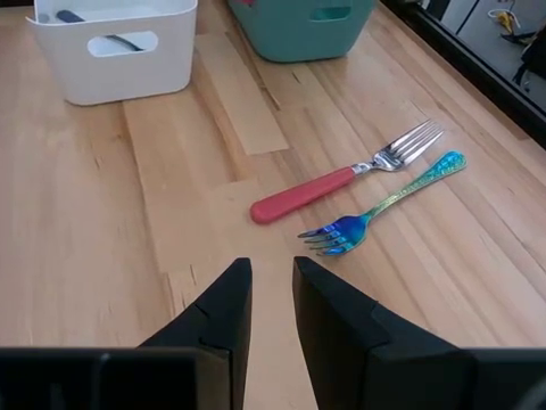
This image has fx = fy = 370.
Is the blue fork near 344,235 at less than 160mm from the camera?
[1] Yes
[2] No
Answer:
[2]
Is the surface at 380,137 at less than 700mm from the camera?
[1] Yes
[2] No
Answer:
[1]
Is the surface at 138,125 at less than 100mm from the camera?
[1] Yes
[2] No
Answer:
[2]
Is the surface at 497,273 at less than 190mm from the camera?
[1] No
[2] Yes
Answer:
[1]
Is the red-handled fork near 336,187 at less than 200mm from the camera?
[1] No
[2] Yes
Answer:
[1]
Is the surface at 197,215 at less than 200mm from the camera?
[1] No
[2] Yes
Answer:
[1]
